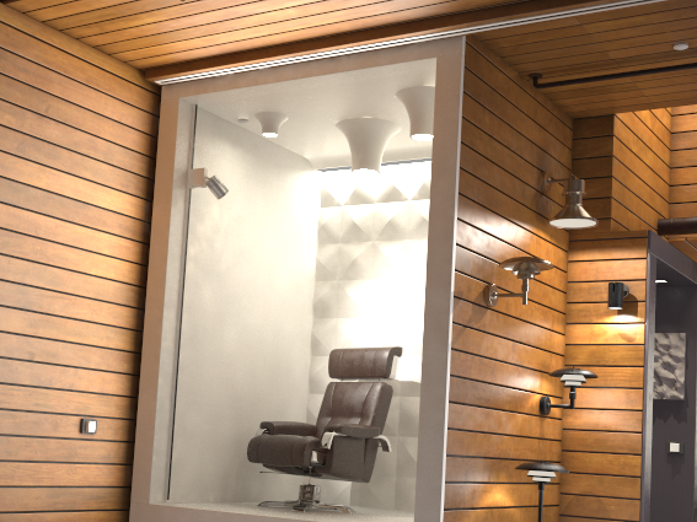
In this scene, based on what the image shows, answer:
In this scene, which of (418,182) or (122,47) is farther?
(418,182)

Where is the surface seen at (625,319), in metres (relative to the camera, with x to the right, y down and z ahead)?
(1.71, 0.37, 6.81)

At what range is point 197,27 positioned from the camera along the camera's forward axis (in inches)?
233

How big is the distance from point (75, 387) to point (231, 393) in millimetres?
1250

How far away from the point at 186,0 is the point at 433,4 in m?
1.24

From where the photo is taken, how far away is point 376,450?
22.5 ft

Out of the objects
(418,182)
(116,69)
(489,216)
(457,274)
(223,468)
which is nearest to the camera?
(457,274)

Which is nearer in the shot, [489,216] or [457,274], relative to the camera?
[457,274]

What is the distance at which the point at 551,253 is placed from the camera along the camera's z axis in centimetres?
679

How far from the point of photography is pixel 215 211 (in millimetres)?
6930

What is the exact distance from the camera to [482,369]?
583cm

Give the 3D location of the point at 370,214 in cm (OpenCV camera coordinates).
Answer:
(16, -33, 780)

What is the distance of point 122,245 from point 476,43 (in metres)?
2.33

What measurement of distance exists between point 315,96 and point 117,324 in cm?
179

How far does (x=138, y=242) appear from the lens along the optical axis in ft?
21.6

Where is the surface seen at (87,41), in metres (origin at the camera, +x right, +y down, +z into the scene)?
(-1.48, -1.24, 6.20)

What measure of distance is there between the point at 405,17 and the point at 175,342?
2.34 m

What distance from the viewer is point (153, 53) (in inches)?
250

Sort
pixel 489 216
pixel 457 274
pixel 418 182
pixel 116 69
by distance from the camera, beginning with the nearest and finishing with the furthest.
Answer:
pixel 457 274
pixel 489 216
pixel 116 69
pixel 418 182

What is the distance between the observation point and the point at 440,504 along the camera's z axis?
5.33 meters

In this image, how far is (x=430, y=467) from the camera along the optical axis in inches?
212

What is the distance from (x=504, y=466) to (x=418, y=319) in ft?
5.40

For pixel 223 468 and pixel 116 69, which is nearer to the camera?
pixel 116 69
